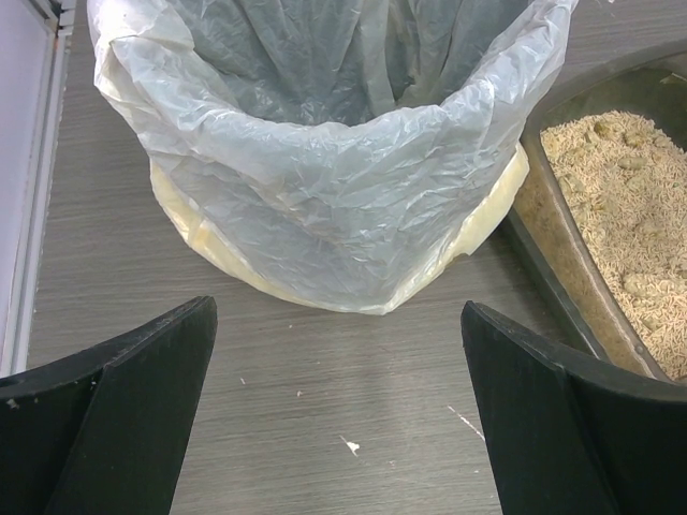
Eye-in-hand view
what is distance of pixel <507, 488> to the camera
10.8 cm
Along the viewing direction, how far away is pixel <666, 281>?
40.5 cm
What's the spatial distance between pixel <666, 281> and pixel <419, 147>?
37.3 cm
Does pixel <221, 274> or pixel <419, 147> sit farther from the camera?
Pixel <221, 274>
